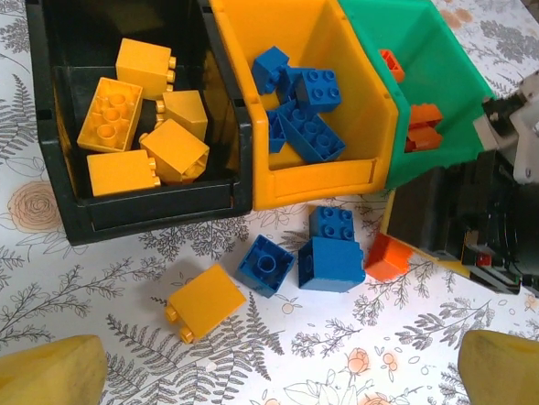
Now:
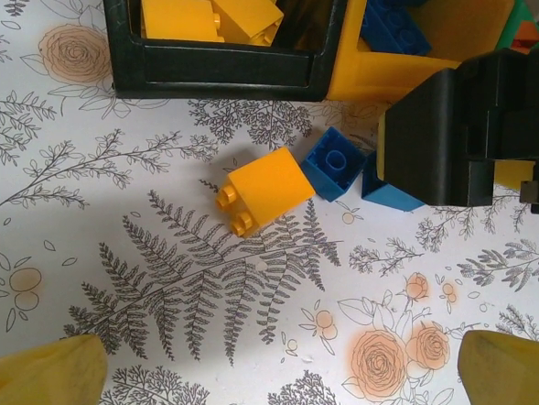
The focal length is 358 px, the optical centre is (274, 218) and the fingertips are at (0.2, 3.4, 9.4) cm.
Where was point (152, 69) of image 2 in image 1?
[98, 220]
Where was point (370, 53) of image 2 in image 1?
[281, 170]
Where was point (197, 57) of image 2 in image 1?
[134, 203]
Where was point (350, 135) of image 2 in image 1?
[284, 231]
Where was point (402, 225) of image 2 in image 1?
[339, 306]
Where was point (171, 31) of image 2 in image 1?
[113, 184]
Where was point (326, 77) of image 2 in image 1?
[247, 196]
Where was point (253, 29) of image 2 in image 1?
[184, 166]
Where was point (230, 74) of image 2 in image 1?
[164, 210]
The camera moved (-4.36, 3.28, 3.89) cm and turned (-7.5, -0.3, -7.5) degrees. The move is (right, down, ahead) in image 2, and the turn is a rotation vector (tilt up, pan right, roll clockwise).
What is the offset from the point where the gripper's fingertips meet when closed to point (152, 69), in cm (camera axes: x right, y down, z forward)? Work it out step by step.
Match in image 1: (98, 220)
Lens distortion: small
With the camera's turn undone = (98, 220) rotated by (7.5, 0.3, 7.5) degrees = (103, 150)
Disparity in y = 150 − 69 = 81 px
Pixels from centre = 150 − 218 = -68 px
Depth = (focal length × move down − pixels from centre × move ahead) / disparity = (358 × 3.28 − (-68) × 3.89) / 81 = (1174.24 − (-264.52)) / 81 = 1438.76 / 81 = 17.8 cm
Right of the camera ≈ -6.2 cm
Down from the camera ≈ -7.5 cm
Offset = (right, down, depth) − fingertips = (-6.2, -7.5, 17.8) − (0.2, 3.4, 9.4) = (-6.4, -10.9, 8.4) cm
Between the fingers? no
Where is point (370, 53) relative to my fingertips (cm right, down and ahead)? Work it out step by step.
Match in image 1: (281, 170)
Lens distortion: small
With the camera's turn undone = (281, 170) rotated by (7.5, 0.3, 7.5) degrees = (293, 123)
Disparity in x = 293 − 370 = -77 px
Pixels from centre = 293 − 274 = 19 px
Depth = (focal length × move right − pixels from centre × move ahead) / disparity = (358 × (-4.36) − 19 × 3.89) / (-77) = (-1560.88 − 73.91) / (-77) = -1634.79 / (-77) = 21.2 cm
Right of the camera = (x − centre x) × depth / focal length = (370 − 274) × 21.2 / 358 = 5.7 cm
Down from the camera = (y − centre y) × depth / focal length = (53 − 218) × 21.2 / 358 = -9.8 cm
Offset = (right, down, depth) − fingertips = (5.7, -9.8, 21.2) − (0.2, 3.4, 9.4) = (5.5, -13.2, 11.8) cm
Between the fingers? no
